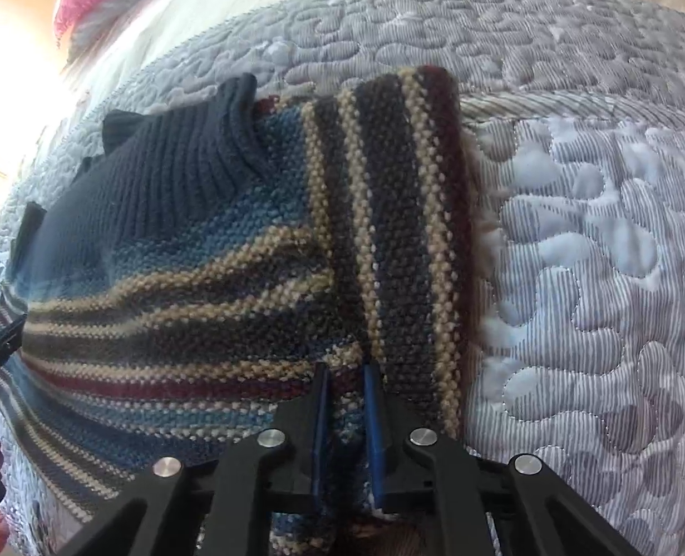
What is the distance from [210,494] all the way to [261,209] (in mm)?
100

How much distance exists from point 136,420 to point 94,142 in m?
0.338

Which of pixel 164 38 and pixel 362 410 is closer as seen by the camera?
pixel 362 410

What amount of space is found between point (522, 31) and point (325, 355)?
197 mm

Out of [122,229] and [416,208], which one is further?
[122,229]

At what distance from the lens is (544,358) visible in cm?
10.0

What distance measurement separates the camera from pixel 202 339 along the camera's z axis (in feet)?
0.408

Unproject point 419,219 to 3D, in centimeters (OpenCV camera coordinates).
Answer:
(2.5, -1.9, 11.0)

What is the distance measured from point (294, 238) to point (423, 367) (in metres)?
0.063

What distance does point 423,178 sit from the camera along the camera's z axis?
4.31 inches

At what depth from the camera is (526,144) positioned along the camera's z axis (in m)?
0.118

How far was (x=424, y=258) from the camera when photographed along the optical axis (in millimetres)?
109

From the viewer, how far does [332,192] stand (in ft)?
0.406

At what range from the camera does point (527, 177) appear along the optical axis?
0.116 metres

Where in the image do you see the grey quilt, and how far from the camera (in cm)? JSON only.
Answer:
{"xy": [624, 251], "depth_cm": 9.5}

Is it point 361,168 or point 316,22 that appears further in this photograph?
point 316,22

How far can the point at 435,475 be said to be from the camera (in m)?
0.063

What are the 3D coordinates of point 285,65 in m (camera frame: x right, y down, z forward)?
(-0.035, -0.129, 0.177)
